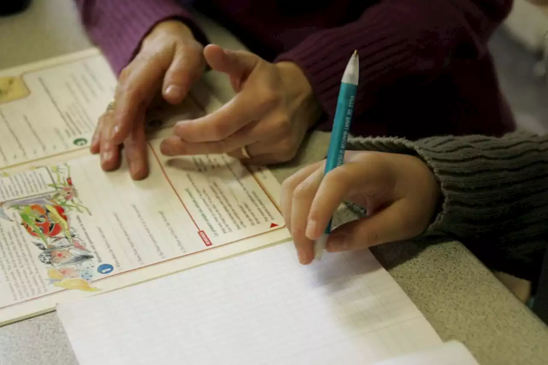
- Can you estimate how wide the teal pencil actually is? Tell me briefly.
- I'd put it at 0.009m.
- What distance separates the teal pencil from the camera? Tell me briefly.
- 0.538m or so.
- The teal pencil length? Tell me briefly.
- Looks like 0.130m.
